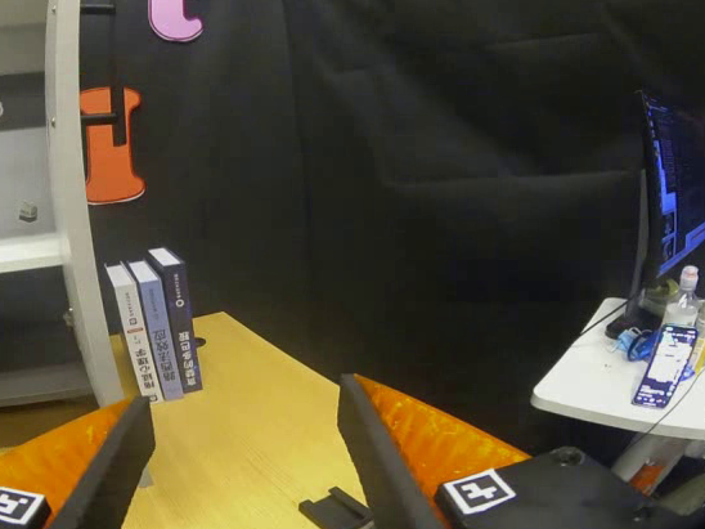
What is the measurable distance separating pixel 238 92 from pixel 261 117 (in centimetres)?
10.8

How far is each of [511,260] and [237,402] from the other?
2.238 ft

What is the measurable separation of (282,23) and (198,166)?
0.594m

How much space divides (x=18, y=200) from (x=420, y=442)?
77.9 cm

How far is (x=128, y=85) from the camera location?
2.652ft

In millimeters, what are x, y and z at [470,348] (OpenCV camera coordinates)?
(315, 245, 1026)

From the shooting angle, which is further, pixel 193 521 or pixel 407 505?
pixel 193 521

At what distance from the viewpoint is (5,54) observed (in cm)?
45.1

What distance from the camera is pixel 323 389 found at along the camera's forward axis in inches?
30.26

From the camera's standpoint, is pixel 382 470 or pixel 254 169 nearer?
pixel 382 470

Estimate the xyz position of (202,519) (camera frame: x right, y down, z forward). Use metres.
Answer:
(-0.156, 0.383, 0.414)

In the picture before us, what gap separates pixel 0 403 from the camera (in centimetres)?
40.5

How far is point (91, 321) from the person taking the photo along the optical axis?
236 mm

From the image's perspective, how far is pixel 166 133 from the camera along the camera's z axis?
90.5cm

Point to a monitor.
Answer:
(676,197)

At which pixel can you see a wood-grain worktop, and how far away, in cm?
(230, 440), 59.4 cm

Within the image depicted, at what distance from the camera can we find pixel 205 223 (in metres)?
1.029

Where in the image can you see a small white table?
(598, 389)

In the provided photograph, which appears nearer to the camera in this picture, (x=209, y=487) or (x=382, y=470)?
(x=382, y=470)

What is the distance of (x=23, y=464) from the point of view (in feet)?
0.243
